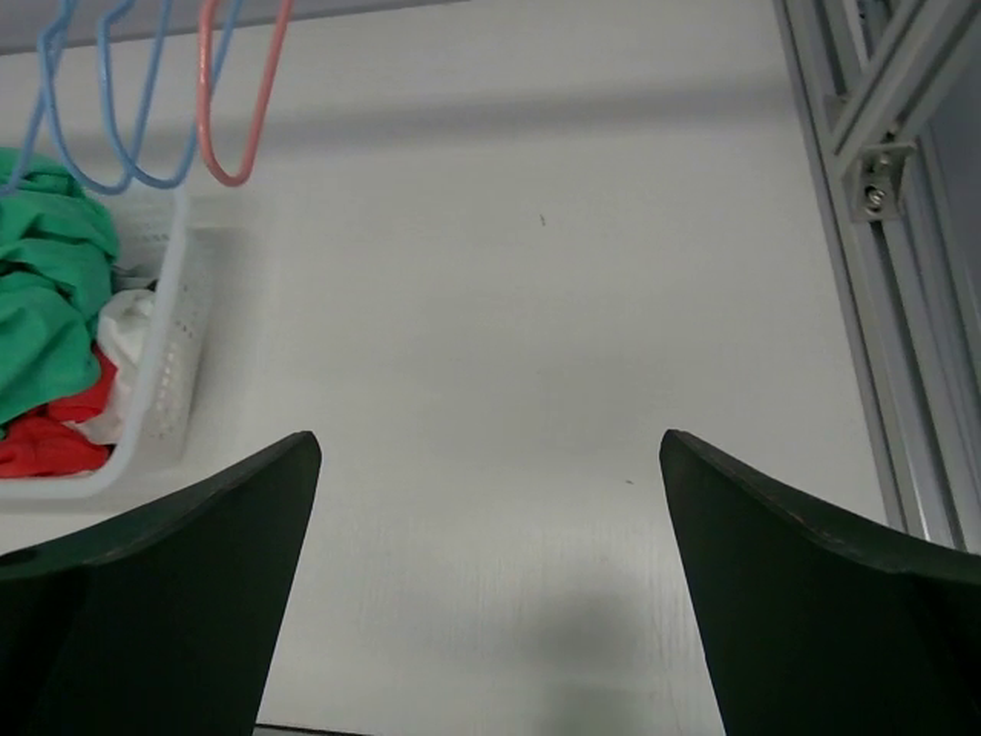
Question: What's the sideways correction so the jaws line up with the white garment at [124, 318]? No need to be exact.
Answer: left 30 centimeters

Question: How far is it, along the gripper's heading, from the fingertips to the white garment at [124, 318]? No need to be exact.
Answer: 26 centimeters

